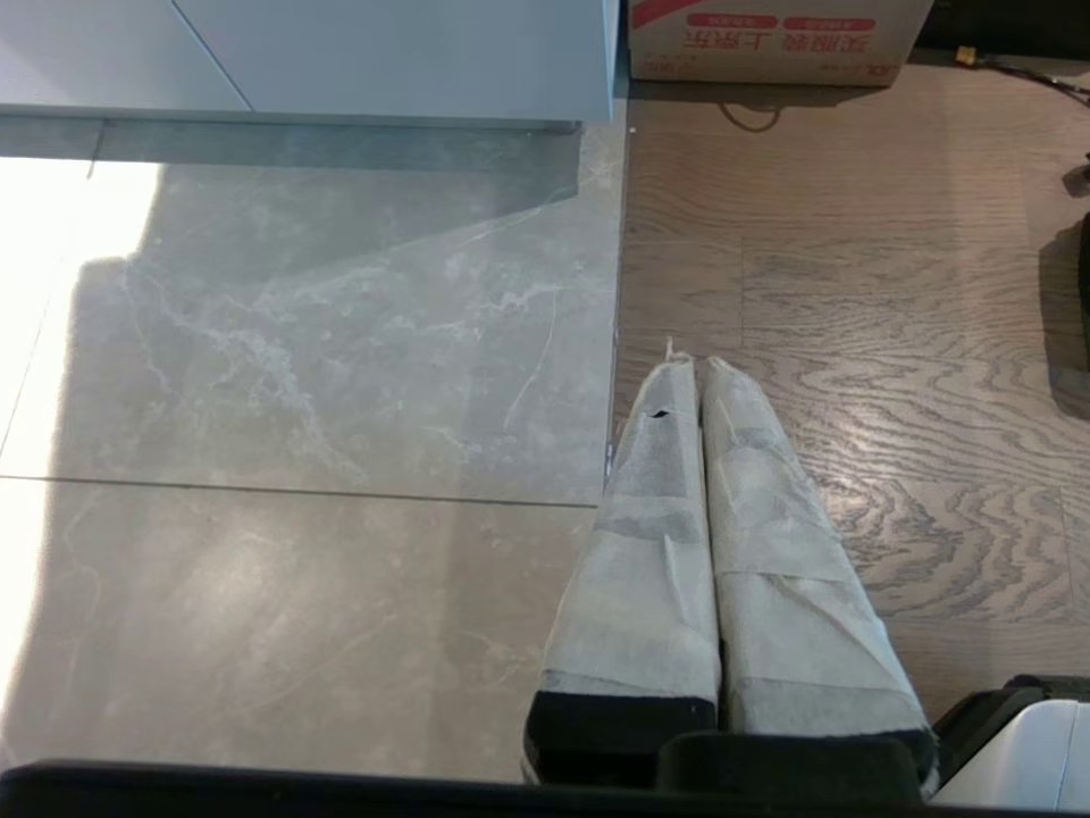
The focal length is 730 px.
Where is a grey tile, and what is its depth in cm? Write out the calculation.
Location: (340, 333)
Endpoints: (74, 286), (613, 314)
Size in the image = √((613 − 74)² + (314 − 286)²) = 540 px
Real size ≈ 58.5 cm
Depth = focal length × real size ÷ size in the image = 730 × 58.5 ÷ 540 = 79.1 cm
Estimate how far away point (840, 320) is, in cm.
75.1
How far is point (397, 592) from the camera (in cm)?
67.8
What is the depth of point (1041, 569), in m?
0.677
